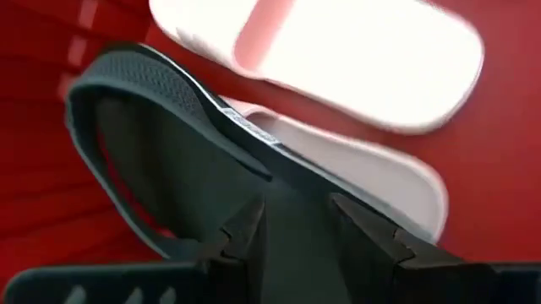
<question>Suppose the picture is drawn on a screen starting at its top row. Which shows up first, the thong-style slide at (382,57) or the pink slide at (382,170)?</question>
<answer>The thong-style slide</answer>
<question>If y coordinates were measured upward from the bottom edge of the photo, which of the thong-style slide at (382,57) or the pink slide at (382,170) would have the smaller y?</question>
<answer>The pink slide</answer>
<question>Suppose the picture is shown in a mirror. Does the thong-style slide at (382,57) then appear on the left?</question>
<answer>Yes</answer>
